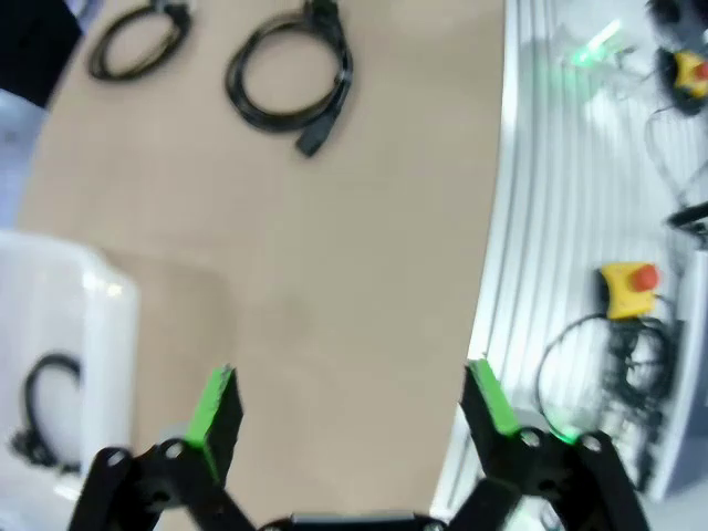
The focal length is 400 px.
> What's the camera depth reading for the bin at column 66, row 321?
38.6cm
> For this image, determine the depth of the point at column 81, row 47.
43.0cm
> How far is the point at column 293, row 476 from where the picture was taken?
38.2cm
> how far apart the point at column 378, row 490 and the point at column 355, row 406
9.9cm
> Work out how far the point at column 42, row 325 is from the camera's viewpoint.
38.4cm
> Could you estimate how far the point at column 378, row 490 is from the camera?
38.2cm
